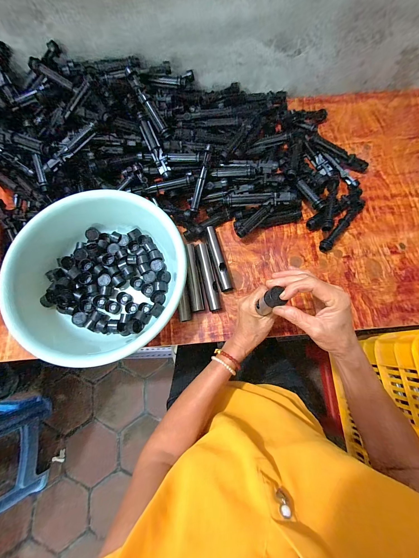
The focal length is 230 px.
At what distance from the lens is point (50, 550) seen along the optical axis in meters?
0.880

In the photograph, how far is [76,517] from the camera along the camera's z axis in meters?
0.902

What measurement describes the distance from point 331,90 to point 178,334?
2.403 ft

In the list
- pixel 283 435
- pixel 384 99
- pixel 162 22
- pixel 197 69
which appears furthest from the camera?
pixel 384 99

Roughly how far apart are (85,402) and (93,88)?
3.708 ft

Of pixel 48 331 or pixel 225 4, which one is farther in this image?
pixel 225 4

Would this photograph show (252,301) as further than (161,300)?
No

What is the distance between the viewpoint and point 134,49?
46.7cm

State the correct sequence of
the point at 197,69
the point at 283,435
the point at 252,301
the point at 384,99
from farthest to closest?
the point at 384,99
the point at 197,69
the point at 252,301
the point at 283,435

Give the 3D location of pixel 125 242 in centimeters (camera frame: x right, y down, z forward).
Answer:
(-17.7, -7.8, 47.5)

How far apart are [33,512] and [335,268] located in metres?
1.428

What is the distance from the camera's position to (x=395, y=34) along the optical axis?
48.7 centimetres

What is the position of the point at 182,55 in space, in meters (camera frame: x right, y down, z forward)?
(-0.058, -0.485, 0.488)

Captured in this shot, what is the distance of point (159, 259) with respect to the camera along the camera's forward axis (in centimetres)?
46.4

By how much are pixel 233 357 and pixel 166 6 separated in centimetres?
66.2

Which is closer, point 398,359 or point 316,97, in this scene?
point 398,359

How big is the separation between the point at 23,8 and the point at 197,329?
0.661 meters

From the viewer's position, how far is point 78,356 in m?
0.353

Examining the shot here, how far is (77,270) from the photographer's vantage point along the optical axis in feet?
1.430

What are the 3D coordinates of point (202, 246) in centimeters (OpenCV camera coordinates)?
(-1.5, -6.8, 46.7)

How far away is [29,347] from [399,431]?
0.526 metres

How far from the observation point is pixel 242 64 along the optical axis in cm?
51.9

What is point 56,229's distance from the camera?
0.414m
